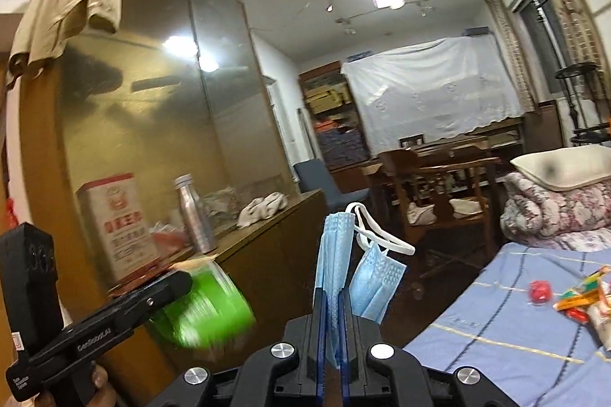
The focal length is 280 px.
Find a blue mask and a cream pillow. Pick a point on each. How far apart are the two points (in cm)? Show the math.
Blue mask: at (377, 276), depth ~ 12.1 cm
Cream pillow: at (565, 168), depth ~ 91.2 cm
Gap in the image plane ~ 107.2 cm
Depth gap = 91.2 - 12.1 = 79.1 cm
Total distance = sqrt(gap in the image plane**2 + depth gap**2) = sqrt(107.2**2 + 79.1**2) = 133.2 cm
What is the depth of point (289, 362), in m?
0.075
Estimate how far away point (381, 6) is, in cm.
219.9
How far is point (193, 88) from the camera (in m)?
0.816
